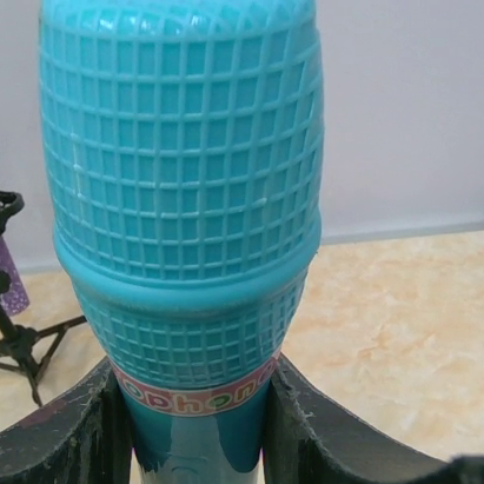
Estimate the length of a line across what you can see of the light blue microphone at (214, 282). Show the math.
Physical size: about 3.8 cm
Edge pixels: (73, 282), (303, 282)
Apparent size = 303 - 73 = 230 px
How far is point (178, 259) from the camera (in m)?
0.074
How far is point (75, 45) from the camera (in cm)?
6.2
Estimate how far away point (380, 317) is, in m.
0.539
